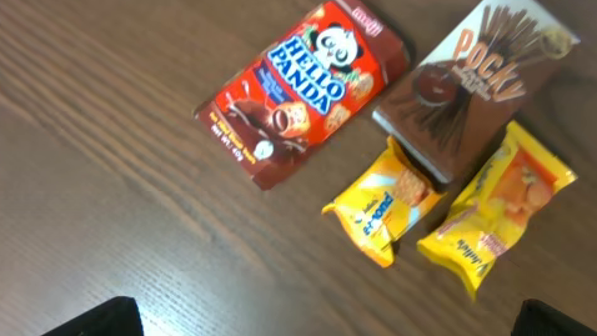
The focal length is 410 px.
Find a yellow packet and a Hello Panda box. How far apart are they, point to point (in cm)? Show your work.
Yellow packet: pixel (525, 175), depth ~ 28.8 cm
Hello Panda box: pixel (322, 71), depth ~ 27.8 cm
Gap in the image plane ~ 16.0 cm
Depth gap = 28.8 - 27.8 = 1.0 cm
Distance = sqrt(gap in the image plane**2 + depth gap**2) = sqrt(16.0**2 + 1.0**2) = 16.0 cm
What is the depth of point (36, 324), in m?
0.294
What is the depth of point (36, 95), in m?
0.310
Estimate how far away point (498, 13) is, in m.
0.301
